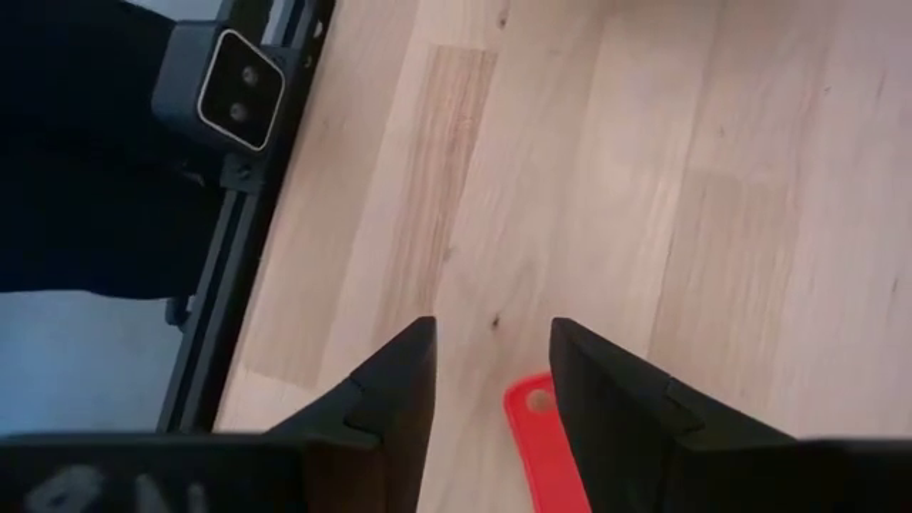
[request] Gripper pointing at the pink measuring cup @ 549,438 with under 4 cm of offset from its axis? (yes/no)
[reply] No.
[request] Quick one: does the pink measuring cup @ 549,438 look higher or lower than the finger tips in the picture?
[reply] Lower.
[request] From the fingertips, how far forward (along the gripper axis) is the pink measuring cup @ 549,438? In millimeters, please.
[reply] Approx. 47 mm.
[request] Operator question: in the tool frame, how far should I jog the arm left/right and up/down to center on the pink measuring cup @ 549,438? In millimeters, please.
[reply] 26 mm to the right; 76 mm down.
